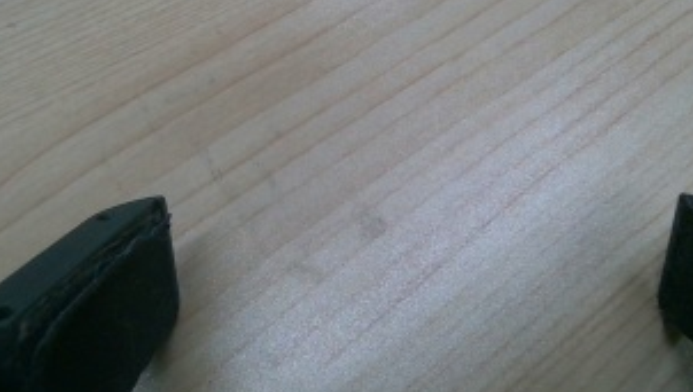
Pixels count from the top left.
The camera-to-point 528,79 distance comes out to 12.1 centimeters.
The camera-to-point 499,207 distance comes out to 10.8 centimeters.
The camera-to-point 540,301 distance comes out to 9.9 centimeters.
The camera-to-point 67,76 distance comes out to 12.8 centimeters.
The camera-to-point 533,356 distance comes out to 9.5 centimeters.
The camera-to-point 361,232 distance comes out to 10.7 centimeters.
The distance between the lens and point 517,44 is 12.6 centimeters.
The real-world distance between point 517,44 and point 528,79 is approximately 1.1 centimeters.
